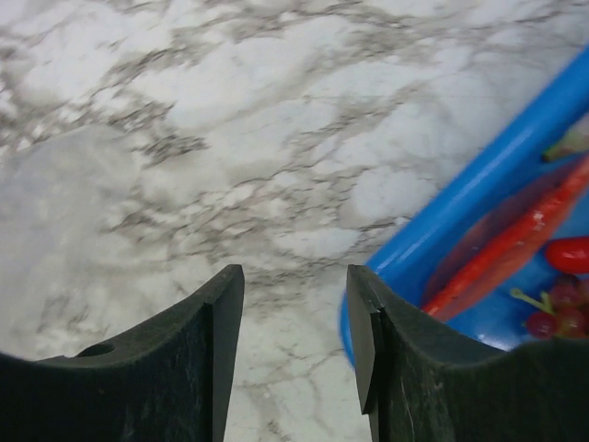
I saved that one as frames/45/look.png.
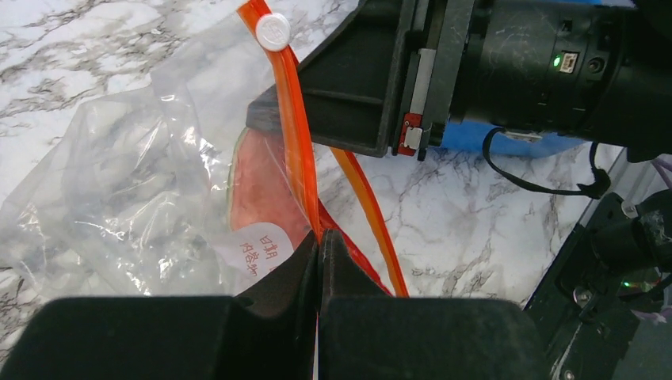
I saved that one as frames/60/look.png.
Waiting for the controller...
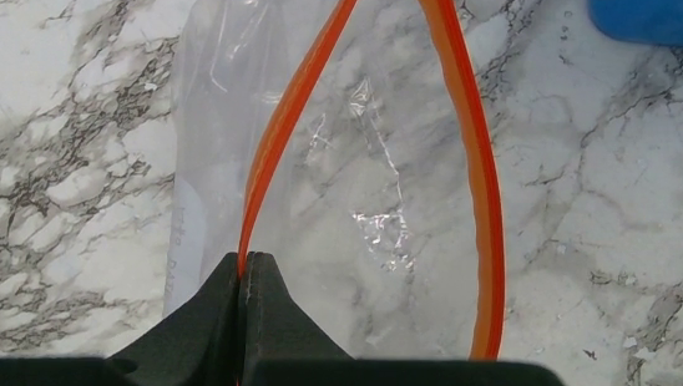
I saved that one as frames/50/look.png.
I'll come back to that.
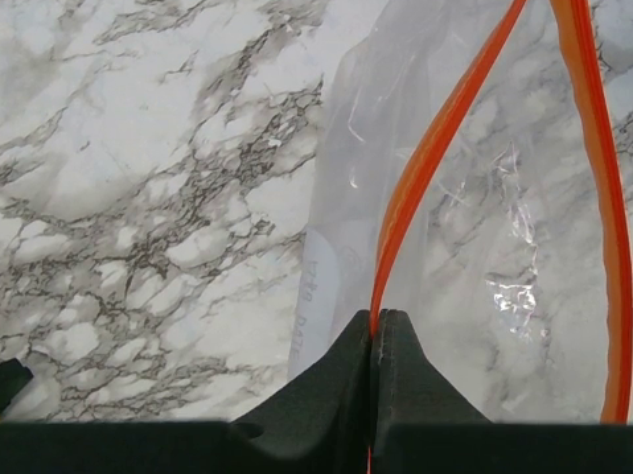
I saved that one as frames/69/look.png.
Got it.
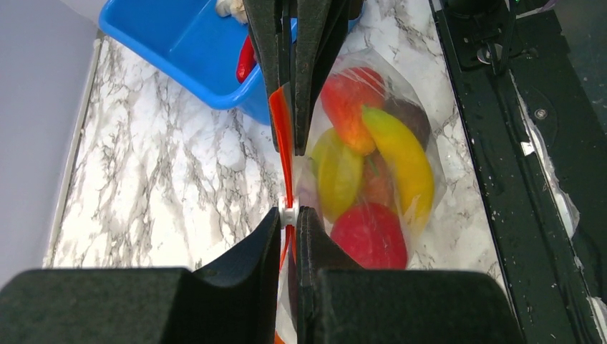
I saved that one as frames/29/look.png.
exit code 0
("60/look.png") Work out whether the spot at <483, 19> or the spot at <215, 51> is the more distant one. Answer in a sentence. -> My answer is the spot at <215, 51>.
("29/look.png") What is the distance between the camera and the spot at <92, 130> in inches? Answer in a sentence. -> The spot at <92, 130> sits about 25.2 in away.
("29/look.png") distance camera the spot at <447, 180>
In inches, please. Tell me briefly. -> About 14.2 in.
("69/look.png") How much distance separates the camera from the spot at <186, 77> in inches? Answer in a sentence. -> The camera is 16.1 in from the spot at <186, 77>.
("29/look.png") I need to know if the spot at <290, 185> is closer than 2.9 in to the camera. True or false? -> False
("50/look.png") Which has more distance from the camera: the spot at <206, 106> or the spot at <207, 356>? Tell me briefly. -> Probably the spot at <206, 106>.
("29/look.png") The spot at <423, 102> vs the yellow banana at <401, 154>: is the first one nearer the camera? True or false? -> False
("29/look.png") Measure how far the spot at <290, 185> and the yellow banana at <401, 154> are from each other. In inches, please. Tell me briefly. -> About 4.7 in, straight-line.
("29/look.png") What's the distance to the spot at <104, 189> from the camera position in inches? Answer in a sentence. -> It's about 22.4 in away.
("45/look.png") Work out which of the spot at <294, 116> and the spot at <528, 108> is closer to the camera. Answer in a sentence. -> The spot at <528, 108> is nearer the lens.
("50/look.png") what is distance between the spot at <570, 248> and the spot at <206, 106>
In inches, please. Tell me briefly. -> Approximately 10.0 in.
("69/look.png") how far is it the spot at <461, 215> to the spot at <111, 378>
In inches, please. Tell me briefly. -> 9.2 in or so.
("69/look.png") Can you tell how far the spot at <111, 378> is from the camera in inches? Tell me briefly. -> 14.3 in from the camera.
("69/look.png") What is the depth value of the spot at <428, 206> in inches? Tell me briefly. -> Estimated at 14.1 in.
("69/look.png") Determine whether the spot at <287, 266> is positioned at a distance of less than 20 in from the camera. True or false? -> True
